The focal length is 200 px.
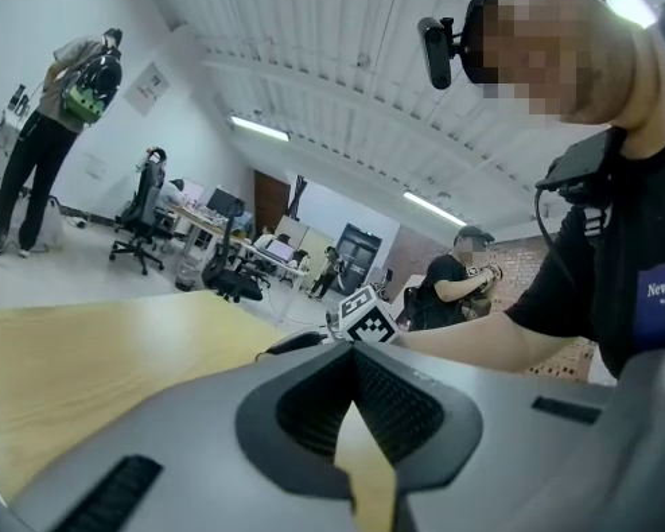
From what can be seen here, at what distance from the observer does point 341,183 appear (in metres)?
3.851

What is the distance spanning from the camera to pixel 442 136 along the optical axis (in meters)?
1.849

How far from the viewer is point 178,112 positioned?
7.274ft

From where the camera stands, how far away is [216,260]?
1759 mm

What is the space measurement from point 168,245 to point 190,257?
48.9 centimetres

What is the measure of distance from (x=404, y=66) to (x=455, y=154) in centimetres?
111.2

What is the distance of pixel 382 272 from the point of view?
18.658ft

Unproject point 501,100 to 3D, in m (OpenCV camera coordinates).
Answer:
(1.496, -1.438, 1.095)

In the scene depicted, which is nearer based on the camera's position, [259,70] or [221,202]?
[259,70]

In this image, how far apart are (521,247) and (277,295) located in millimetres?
4079

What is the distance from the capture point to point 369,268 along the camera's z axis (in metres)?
5.715

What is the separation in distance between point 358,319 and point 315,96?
3.008 meters

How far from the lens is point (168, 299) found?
415 millimetres

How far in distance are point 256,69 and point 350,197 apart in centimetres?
285.6

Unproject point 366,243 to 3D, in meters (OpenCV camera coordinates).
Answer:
(0.972, -0.643, 5.687)

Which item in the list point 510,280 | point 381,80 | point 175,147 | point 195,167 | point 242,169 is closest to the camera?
point 381,80

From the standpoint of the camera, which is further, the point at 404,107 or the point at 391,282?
the point at 391,282

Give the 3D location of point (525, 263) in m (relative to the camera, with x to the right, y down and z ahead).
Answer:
(2.555, 0.044, 2.062)

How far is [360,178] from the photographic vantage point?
12.297 ft

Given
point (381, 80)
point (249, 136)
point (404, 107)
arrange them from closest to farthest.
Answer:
point (381, 80) < point (404, 107) < point (249, 136)

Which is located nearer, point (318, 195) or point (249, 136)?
point (249, 136)

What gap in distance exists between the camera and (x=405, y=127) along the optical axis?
1.849 metres

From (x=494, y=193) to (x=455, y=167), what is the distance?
74.0cm
